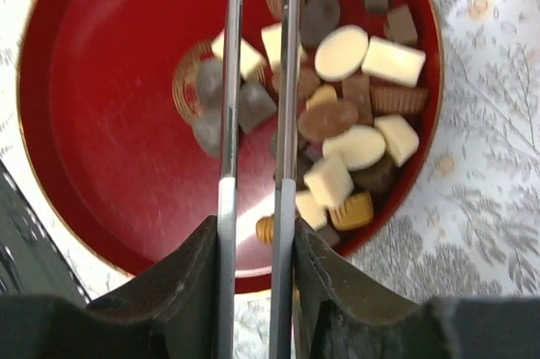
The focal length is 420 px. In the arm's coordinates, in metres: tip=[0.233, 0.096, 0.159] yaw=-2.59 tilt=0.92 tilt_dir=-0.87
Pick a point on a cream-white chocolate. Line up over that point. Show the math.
Cream-white chocolate: pixel (394, 62)
Going straight down, the gripper lands at: (298, 206)
Gap right in the image ≈ 0.065 m
Gap up in the image ≈ 0.094 m
Image right, in the arm's axes = (cos(yaw), sin(yaw)) = (cos(-2.59), sin(-2.59)) = (-0.852, -0.524)
Image up, in the arm's axes = (-sin(yaw), cos(yaw)) = (0.524, -0.852)
Move = gap right * image right + gap up * image up = 0.065 * (-0.852, -0.524) + 0.094 * (0.524, -0.852) = (-0.006, -0.114) m
New position = tip + move = (0.233, 0.096) + (-0.006, -0.114) = (0.227, -0.018) m
Distance to move = sqrt((-0.006)^2 + (-0.114)^2) = 0.114 m
Lined up before moving (within 0.02 m)? 0.114 >= 0.02, so no
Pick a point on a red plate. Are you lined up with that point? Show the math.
Red plate: pixel (129, 7)
Going straight down, the gripper lands at: (298, 206)
Gap right in the image ≈ -0.127 m
Gap up in the image ≈ 0.152 m
Image right, in the arm's axes = (cos(yaw), sin(yaw)) = (cos(-2.59), sin(-2.59)) = (-0.852, -0.524)
Image up, in the arm's axes = (-sin(yaw), cos(yaw)) = (0.524, -0.852)
Move = gap right * image right + gap up * image up = -0.127 * (-0.852, -0.524) + 0.152 * (0.524, -0.852) = (0.188, -0.063) m
New position = tip + move = (0.233, 0.096) + (0.188, -0.063) = (0.421, 0.033) m
Distance to move = sqrt(0.188^2 + (-0.063)^2) = 0.198 m
Lined up (within 0.02 m)? 0.198 >= 0.02, so no
